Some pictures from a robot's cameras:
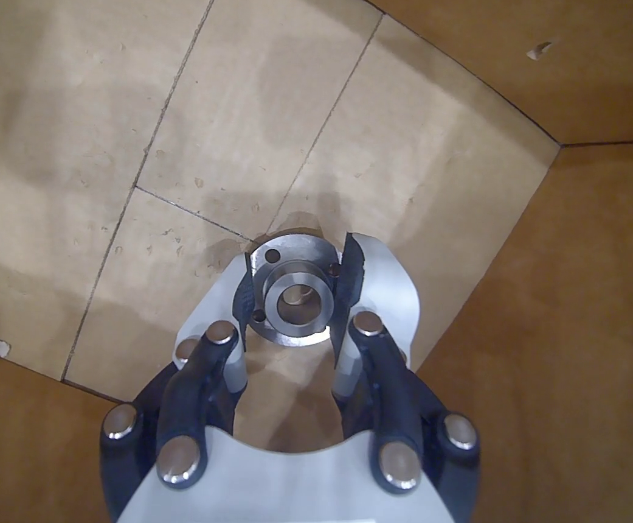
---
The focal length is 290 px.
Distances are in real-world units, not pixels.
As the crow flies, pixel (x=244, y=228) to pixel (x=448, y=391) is 5 inches.
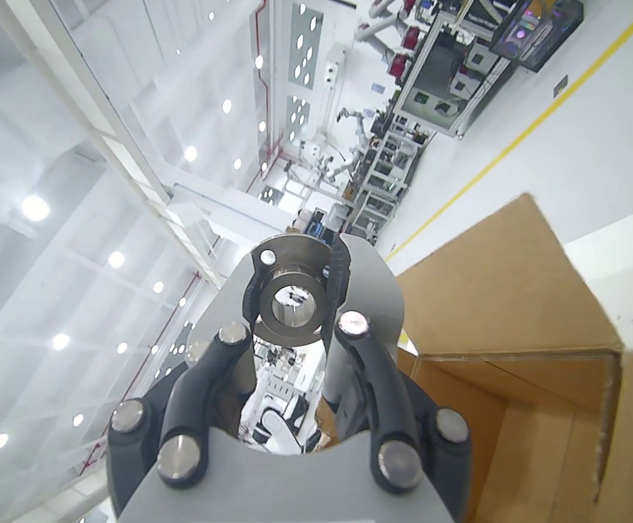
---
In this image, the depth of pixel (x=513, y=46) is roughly 84 inches.
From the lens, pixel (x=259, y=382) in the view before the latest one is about 6 inches away.
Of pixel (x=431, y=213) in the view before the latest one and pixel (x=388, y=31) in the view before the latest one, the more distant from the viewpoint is pixel (x=431, y=213) in the view before the latest one.
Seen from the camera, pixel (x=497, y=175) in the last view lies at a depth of 84 inches.
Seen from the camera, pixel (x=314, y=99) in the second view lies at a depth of 264 inches.
